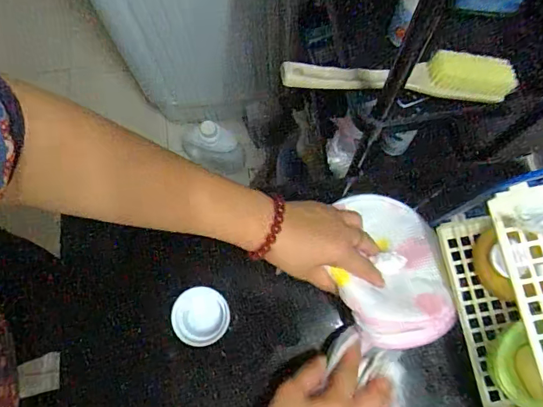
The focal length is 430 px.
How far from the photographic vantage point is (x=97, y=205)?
0.344m

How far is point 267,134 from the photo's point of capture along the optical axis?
3.387 feet

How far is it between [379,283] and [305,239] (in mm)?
108

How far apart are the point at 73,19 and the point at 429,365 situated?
36.39 inches

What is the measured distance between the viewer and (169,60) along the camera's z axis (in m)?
1.021

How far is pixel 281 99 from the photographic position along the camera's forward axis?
974 mm

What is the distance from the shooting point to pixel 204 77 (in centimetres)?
105.1

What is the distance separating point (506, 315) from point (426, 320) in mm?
102

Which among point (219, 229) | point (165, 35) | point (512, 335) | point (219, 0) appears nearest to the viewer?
point (219, 229)

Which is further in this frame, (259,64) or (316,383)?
(259,64)

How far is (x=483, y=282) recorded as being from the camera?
46.4 cm

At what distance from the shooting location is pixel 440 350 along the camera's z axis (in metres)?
0.478

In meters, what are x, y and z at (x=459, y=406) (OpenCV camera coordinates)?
(0.204, 0.221, 0.469)

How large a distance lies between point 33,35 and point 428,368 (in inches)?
39.17

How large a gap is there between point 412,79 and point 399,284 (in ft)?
0.697

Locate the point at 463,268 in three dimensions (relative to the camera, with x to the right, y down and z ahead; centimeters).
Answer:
(21.4, 7.3, 48.1)

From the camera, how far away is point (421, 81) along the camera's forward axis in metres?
0.399

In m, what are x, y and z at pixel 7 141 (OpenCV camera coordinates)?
(-0.156, -0.037, 0.256)

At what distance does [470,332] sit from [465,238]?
102mm

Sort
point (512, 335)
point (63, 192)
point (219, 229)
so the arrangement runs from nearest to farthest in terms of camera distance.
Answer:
1. point (63, 192)
2. point (219, 229)
3. point (512, 335)

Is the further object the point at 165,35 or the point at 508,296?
the point at 165,35

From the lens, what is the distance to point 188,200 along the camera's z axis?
0.363 metres
